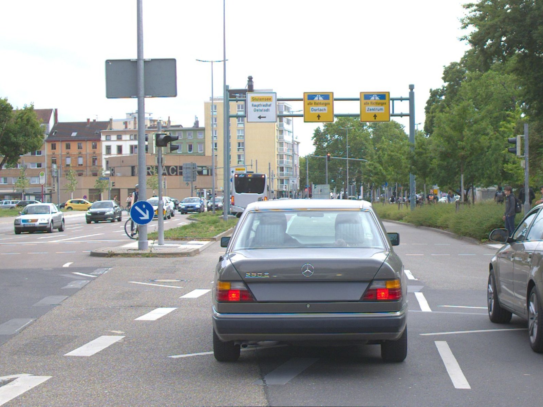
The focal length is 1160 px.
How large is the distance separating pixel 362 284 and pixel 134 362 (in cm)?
257

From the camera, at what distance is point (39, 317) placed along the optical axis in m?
13.6

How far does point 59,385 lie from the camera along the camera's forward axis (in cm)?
905

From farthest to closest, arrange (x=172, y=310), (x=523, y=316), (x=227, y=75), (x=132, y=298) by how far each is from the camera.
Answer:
(x=227, y=75) → (x=132, y=298) → (x=172, y=310) → (x=523, y=316)

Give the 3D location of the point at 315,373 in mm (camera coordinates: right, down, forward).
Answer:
(365, 1393, 9603)

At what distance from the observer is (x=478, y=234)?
127 feet

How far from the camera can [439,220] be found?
50196 mm

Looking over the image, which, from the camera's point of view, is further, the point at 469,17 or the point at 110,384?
the point at 469,17

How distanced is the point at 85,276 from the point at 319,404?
12304 mm

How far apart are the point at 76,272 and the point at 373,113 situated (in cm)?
4707

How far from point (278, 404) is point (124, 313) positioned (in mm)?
6100

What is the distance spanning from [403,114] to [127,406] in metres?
59.4

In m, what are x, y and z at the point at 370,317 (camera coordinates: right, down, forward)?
(0.76, 0.86, 8.87)

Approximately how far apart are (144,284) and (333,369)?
9165 millimetres

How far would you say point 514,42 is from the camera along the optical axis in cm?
5434

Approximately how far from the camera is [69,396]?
8.61 metres

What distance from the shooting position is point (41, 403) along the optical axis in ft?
27.2

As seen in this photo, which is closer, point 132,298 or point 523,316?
point 523,316

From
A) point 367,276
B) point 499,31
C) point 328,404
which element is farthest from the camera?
point 499,31

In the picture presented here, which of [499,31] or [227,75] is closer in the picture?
[499,31]

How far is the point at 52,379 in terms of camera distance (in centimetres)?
935

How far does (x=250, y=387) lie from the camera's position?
908cm

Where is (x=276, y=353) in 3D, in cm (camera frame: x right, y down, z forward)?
(4, 117, 913)
